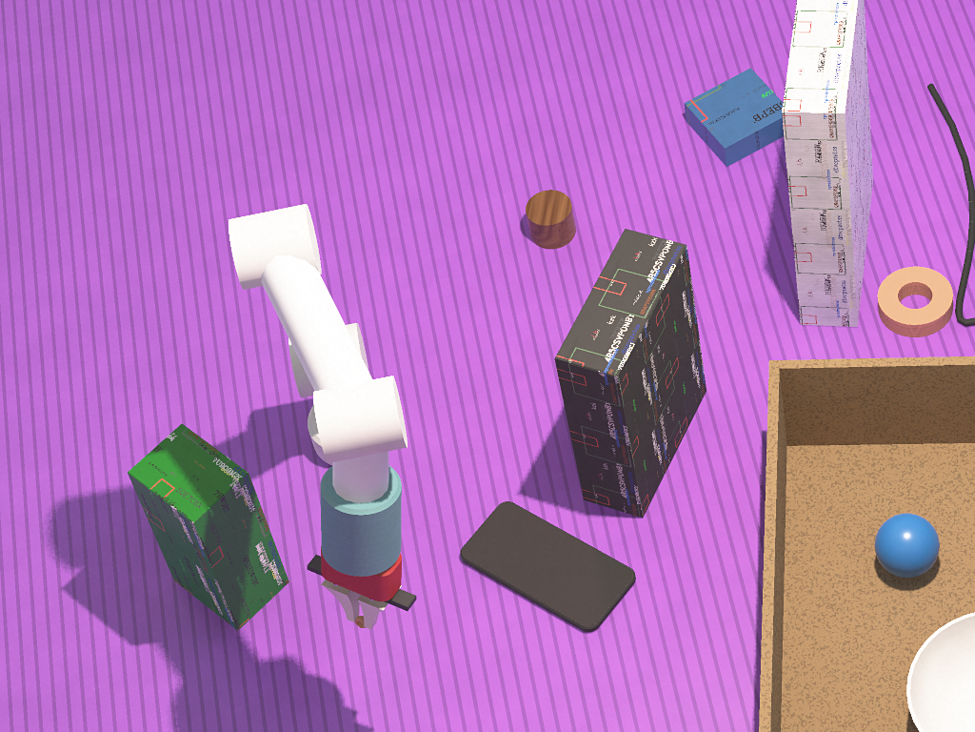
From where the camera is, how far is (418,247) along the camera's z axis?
2.681m

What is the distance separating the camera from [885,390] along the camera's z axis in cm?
239.0

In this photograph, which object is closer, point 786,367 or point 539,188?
point 786,367

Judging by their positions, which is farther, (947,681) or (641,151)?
(641,151)

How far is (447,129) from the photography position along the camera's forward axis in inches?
109.10

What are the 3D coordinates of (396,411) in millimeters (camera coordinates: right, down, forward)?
(-70, 35, 2082)

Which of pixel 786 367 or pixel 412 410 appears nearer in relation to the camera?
pixel 786 367

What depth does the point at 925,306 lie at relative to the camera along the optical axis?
2523 millimetres

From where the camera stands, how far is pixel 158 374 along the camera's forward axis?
2.631 meters

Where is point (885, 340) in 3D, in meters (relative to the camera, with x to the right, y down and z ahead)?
(0.371, -0.023, 2.529)

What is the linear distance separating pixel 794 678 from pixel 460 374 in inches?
18.26

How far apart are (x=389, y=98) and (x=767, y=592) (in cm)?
80.4

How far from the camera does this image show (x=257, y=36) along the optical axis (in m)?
2.892

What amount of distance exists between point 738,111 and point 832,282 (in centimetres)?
27.0

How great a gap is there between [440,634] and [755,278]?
477 mm

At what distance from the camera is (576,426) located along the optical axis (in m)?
2.373

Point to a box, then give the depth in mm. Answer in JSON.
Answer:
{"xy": [828, 157], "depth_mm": 2358}

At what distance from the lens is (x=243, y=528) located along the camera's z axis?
236.1cm
